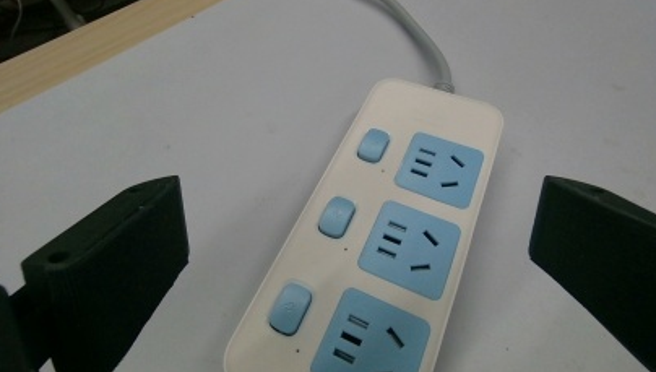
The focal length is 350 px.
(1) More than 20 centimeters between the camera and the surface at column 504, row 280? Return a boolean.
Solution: false
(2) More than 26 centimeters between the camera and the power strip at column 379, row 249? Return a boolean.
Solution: false
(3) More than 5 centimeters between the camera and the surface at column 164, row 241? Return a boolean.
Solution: true
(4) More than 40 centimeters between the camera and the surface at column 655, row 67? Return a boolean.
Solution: false
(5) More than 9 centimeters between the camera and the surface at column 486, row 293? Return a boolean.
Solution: true
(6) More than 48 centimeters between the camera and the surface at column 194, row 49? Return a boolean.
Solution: false
